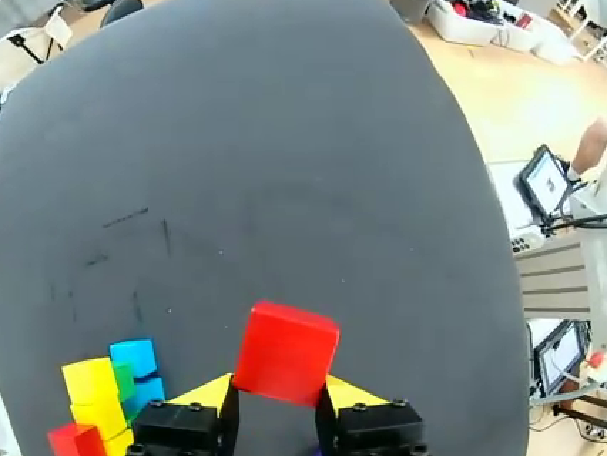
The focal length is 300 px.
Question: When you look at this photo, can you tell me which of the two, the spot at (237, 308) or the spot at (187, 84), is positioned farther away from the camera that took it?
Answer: The spot at (187, 84) is more distant.

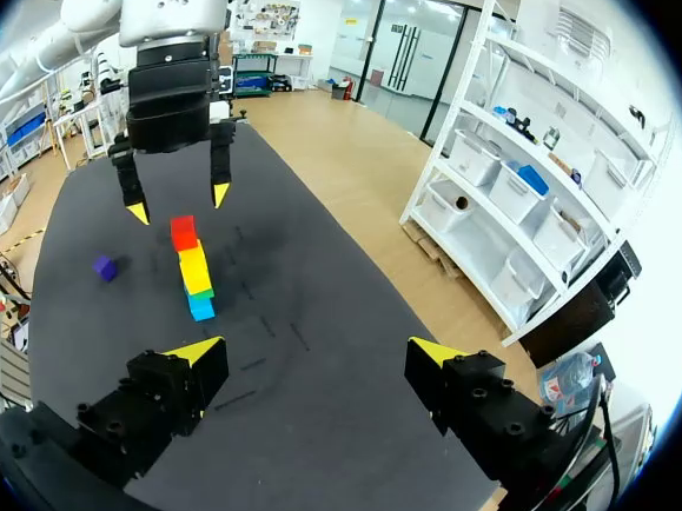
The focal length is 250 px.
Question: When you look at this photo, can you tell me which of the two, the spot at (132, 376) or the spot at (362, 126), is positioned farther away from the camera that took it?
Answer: The spot at (362, 126) is more distant.

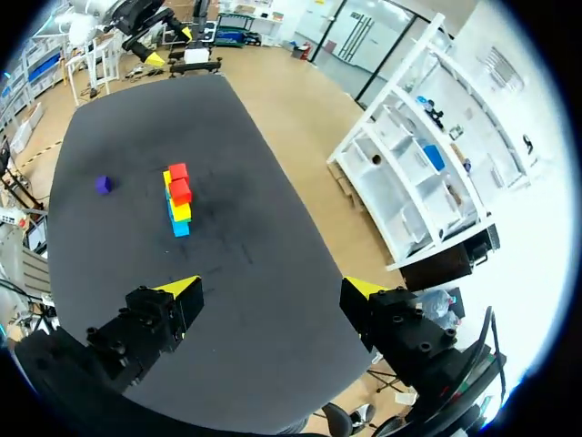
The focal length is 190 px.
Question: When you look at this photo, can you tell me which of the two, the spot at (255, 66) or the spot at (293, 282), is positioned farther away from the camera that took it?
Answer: The spot at (255, 66) is more distant.

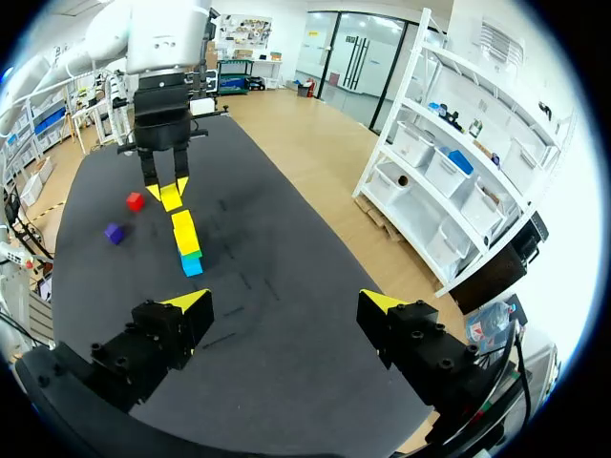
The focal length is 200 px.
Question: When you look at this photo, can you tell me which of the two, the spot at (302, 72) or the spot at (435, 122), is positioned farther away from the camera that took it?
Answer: The spot at (302, 72) is more distant.

